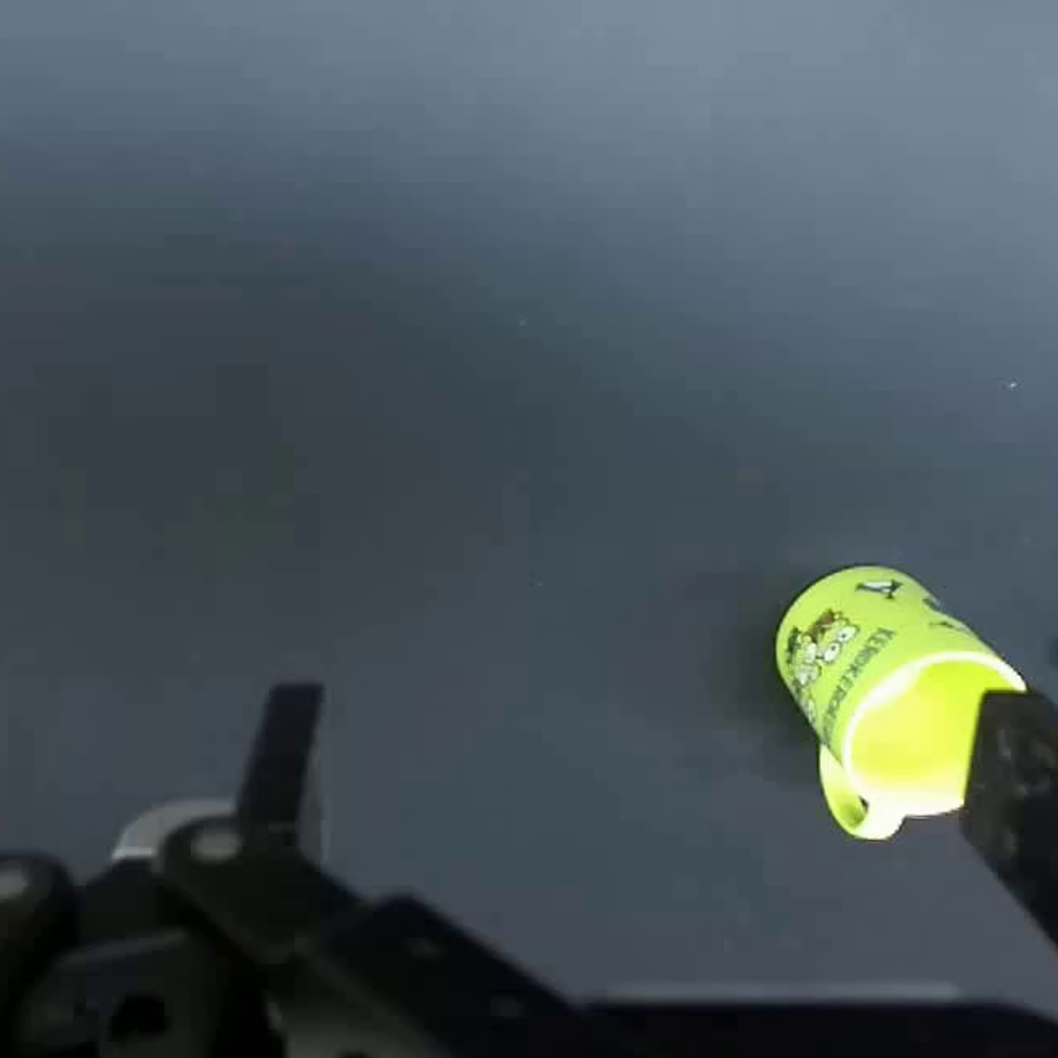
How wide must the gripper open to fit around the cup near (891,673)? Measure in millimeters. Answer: about 86 millimeters
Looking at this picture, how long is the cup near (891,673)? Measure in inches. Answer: about 4.9 inches
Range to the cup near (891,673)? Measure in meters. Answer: about 0.520 meters
